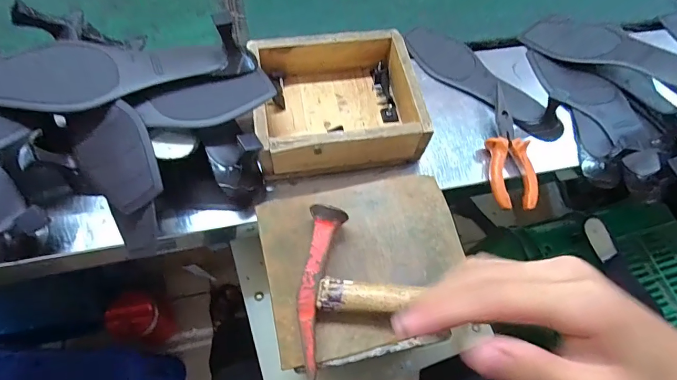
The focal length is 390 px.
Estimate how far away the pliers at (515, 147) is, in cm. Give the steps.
Edges: (498, 83), (524, 210)
Actual span across the line of sight ≈ 15.3 cm
Span in the image = sqrt((524 - 498)^2 + (210 - 83)^2) = 130 px
Distance from the camera = focal length * actual span / span in the image = 390 * 15.3 / 130 = 45.9 cm
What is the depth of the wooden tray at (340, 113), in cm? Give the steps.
Edges: (252, 122), (432, 122)
Actual span across the line of sight ≈ 20.4 cm
Span in the image = 432 - 252 = 180 px
Distance from the camera = focal length * actual span / span in the image = 390 * 20.4 / 180 = 44.2 cm
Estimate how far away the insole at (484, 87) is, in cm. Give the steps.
Edges: (404, 35), (561, 136)
Actual span across the line of sight ≈ 24.4 cm
Span in the image = sqrt((561 - 404)^2 + (136 - 35)^2) = 187 px
Distance from the camera = focal length * actual span / span in the image = 390 * 24.4 / 187 = 50.9 cm
